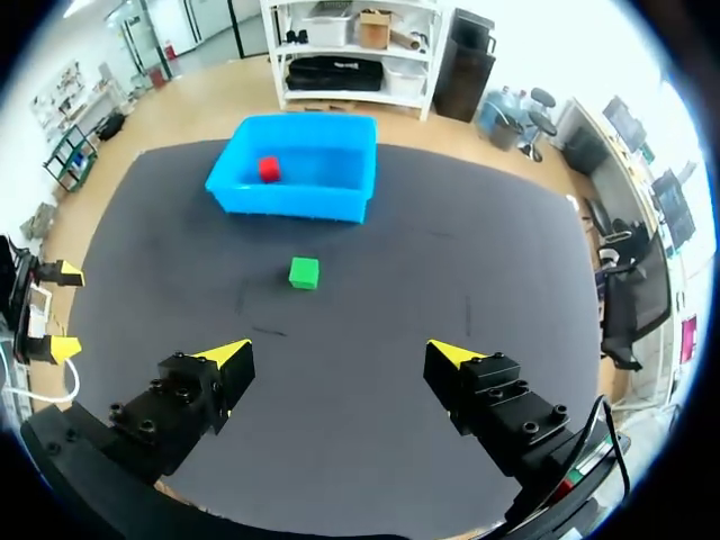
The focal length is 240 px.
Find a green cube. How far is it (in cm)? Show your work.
Pixel: (303, 273)
Endpoints: (288, 273), (320, 273)
Apparent size = 320 - 288 = 32 px
Actual size ≈ 3.7 cm
Depth = focal length × actual size / apparent size = 240 × 3.7 / 32 = 27.8 cm
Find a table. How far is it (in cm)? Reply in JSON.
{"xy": [471, 259], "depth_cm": 31.7}
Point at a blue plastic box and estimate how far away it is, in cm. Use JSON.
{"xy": [296, 203], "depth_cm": 30.0}
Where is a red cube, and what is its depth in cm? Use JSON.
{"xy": [269, 169], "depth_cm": 33.4}
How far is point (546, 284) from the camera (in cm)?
30.1
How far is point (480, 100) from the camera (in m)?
1.382
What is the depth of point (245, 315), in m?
0.282
